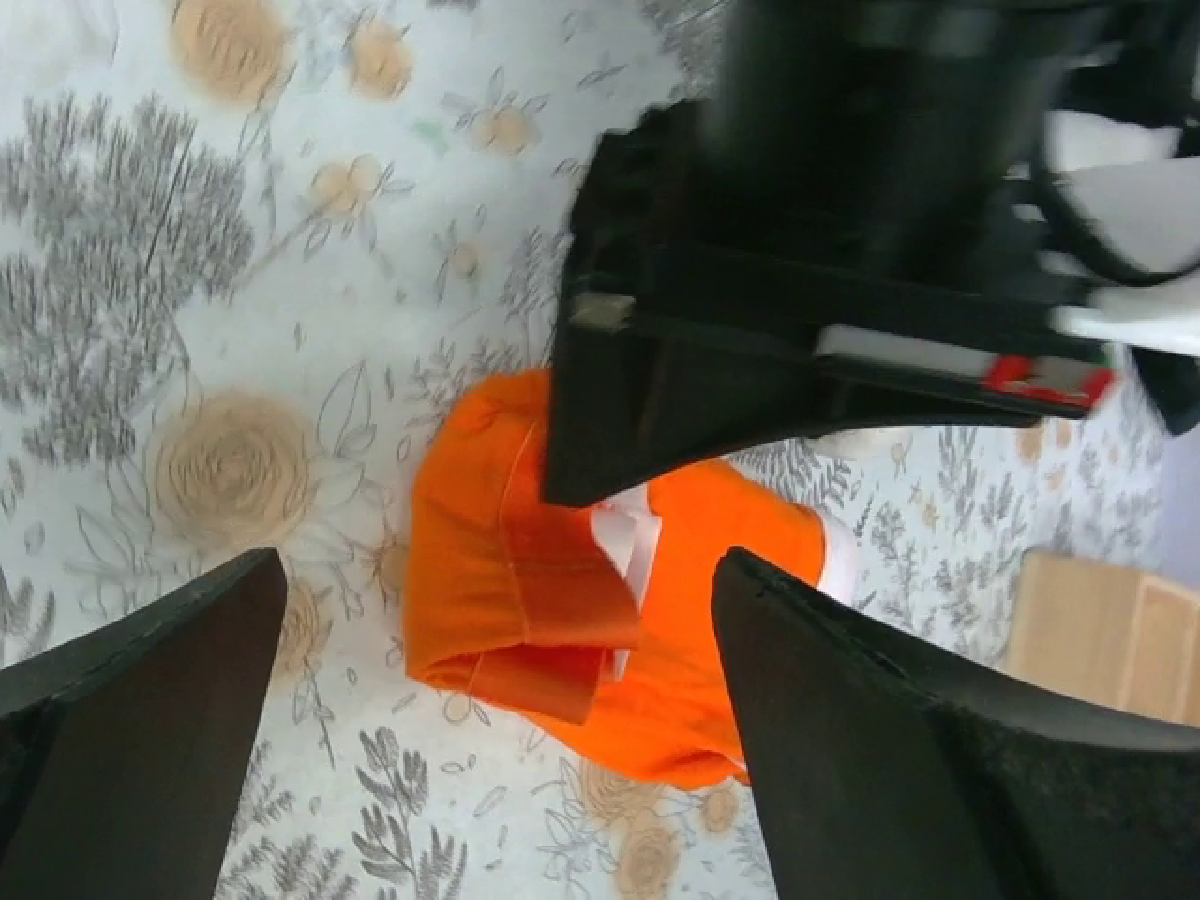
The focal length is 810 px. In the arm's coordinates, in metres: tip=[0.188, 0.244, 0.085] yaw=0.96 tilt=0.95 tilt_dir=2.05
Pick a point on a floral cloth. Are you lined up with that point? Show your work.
Floral cloth: pixel (128, 244)
Where the gripper would land if lowered vertically: (330, 511)
Gap right in the image: about -0.049 m
Gap up in the image: about 0.066 m
Image right, in the arm's axes = (cos(yaw), sin(yaw)) = (cos(0.96), sin(0.96)) = (0.574, 0.819)
Image up, in the arm's axes = (-sin(yaw), cos(yaw)) = (-0.819, 0.574)
Move = gap right * image right + gap up * image up = -0.049 * (0.574, 0.819) + 0.066 * (-0.819, 0.574) = (-0.082, -0.002) m
Goal = tip + move = (0.188, 0.244) + (-0.082, -0.002) = (0.106, 0.242) m
Length of the move = sqrt((-0.082)^2 + (-0.002)^2) = 0.082 m
Lined up (within 0.02 m)? 0.082 >= 0.02, so no
